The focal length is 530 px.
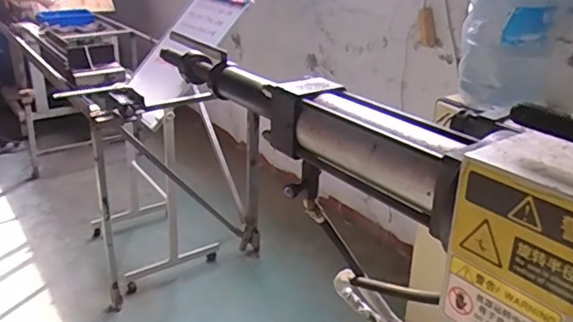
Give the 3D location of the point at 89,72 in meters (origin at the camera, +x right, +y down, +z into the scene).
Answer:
(-0.809, -0.365, 2.192)

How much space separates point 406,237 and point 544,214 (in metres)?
2.189

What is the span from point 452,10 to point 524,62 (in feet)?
1.759

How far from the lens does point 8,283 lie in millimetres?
2451

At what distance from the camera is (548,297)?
0.461 metres

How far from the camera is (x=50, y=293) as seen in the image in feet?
7.694

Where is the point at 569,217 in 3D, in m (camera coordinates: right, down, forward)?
(0.231, 0.046, 0.429)

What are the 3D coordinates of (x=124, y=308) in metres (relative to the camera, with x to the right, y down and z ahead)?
(-0.673, 0.609, 2.237)

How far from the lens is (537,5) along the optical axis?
1.531 meters

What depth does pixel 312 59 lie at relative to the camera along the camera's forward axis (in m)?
2.807

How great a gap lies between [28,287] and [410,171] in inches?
89.69

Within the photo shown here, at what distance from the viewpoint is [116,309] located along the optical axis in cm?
224.4

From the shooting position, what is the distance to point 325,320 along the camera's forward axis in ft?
6.973

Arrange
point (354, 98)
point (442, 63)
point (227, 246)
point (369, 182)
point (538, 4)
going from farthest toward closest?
point (227, 246) → point (442, 63) → point (538, 4) → point (354, 98) → point (369, 182)

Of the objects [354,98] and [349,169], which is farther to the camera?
[354,98]

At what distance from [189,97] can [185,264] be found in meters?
0.788

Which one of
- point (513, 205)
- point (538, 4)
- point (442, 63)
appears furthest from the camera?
point (442, 63)

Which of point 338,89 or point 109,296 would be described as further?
point 109,296

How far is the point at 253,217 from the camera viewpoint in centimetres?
258.7

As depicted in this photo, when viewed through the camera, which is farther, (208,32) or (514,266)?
(208,32)

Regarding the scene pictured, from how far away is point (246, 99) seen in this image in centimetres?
105.7

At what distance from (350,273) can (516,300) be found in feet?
2.162

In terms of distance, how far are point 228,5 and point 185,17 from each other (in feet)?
1.017
